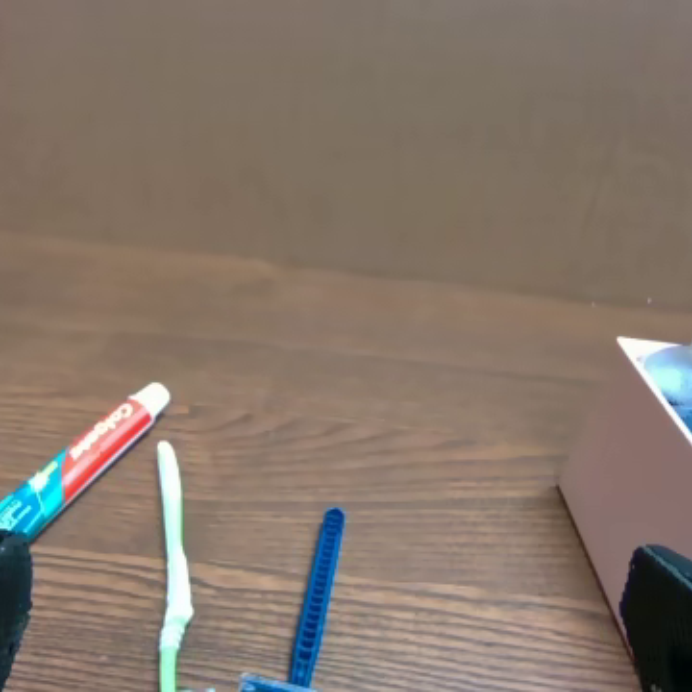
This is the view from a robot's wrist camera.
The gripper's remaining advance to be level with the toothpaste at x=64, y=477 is 7.1 in.
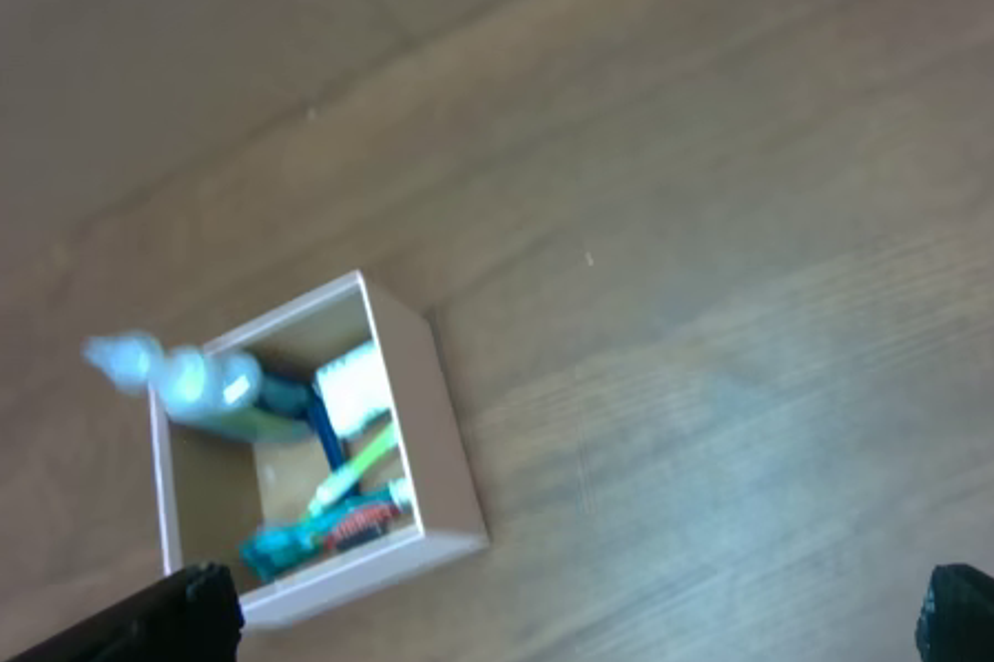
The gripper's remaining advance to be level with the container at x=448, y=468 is 13.6 in.
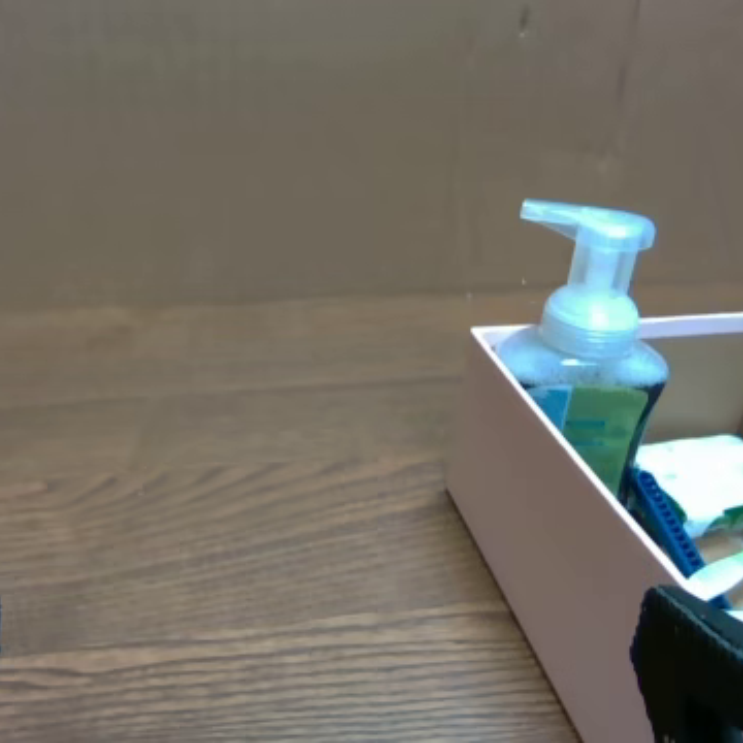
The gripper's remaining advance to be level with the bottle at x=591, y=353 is 8.1 in.
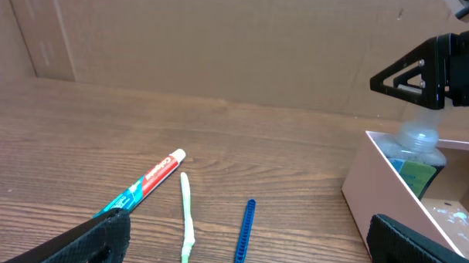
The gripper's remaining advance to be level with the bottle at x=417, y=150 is 6.9 in.
